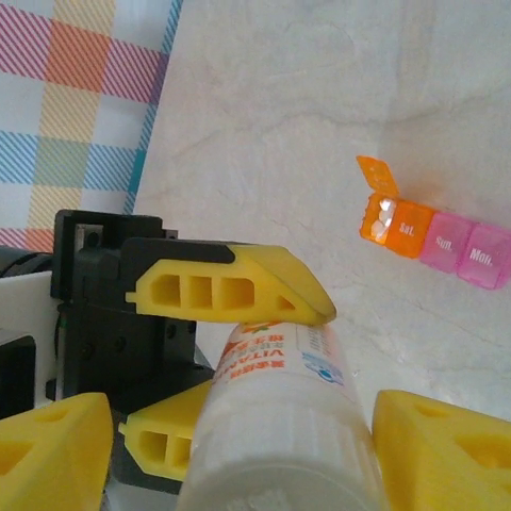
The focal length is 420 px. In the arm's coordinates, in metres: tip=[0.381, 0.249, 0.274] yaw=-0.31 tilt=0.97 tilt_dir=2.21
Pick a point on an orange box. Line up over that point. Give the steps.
Orange box: at (409, 228)
Where the gripper would land: (239, 414)
Offset right in the image ≈ -0.085 m (as if seen from straight overhead; perspective puts the point's pixel right of the landing spot)
Offset up in the image ≈ 0.063 m
Image right, in the arm's axes = (cos(yaw), sin(yaw)) = (cos(-0.31), sin(-0.31)) = (0.952, -0.305)
Image up, in the arm's axes = (-sin(yaw), cos(yaw)) = (0.305, 0.952)
Move = offset right × image right + offset up × image up = -0.085 × (0.952, -0.305) + 0.063 × (0.305, 0.952) = (-0.062, 0.086) m
Goal = tip + move = (0.381, 0.249) + (-0.062, 0.086) = (0.319, 0.335) m
Distance to move = √((-0.062)² + 0.086²) = 0.106 m
Lined up before the move (within 0.02 m)? 0.106 ≥ 0.02, so no
